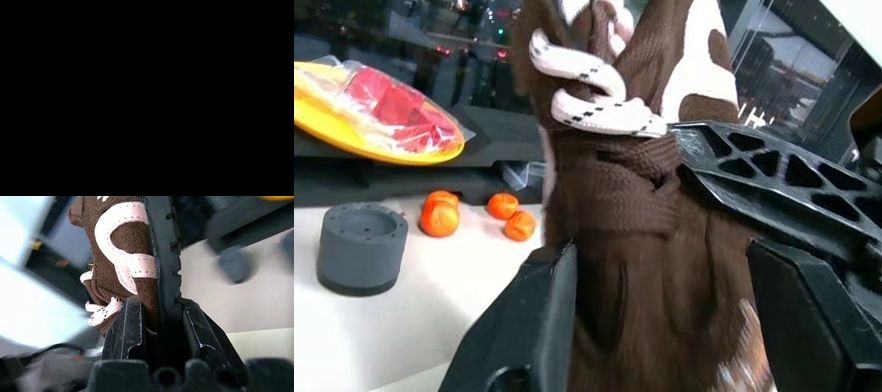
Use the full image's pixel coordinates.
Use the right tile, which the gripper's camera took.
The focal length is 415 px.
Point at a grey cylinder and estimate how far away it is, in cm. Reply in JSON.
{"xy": [363, 248], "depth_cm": 32.6}
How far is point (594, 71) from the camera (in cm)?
9.2
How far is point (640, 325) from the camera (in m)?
0.10
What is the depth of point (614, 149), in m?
0.10
